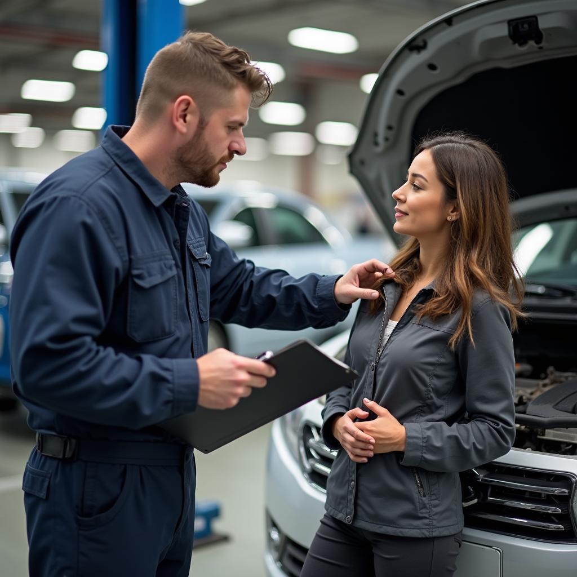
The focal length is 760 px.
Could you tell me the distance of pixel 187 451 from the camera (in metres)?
1.80

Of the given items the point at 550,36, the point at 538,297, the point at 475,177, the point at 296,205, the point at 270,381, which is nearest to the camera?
the point at 270,381

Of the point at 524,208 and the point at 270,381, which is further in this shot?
the point at 524,208

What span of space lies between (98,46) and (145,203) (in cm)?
1206

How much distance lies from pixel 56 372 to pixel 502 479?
4.04 feet

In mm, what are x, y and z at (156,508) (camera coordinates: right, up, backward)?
(-293, -491, -1698)

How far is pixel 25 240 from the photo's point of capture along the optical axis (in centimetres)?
154

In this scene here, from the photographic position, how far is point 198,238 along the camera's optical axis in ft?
6.37

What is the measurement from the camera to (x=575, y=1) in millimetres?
2250

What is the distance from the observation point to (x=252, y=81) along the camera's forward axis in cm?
177

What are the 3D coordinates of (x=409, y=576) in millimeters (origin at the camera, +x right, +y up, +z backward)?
(284, -676, -1790)

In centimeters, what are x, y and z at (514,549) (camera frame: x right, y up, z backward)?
(58, -67, -196)

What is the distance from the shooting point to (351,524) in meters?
1.86

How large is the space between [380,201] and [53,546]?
1793 millimetres

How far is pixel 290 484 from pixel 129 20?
7.21 feet

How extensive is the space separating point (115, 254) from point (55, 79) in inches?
656

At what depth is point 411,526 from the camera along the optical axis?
1783 mm

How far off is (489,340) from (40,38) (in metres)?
12.1

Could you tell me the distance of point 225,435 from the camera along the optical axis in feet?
5.98

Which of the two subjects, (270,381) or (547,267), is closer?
(270,381)

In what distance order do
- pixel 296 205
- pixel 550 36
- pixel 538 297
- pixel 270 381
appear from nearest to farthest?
pixel 270 381 → pixel 550 36 → pixel 538 297 → pixel 296 205

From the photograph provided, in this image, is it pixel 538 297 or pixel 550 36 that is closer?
pixel 550 36

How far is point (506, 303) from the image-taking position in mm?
1846
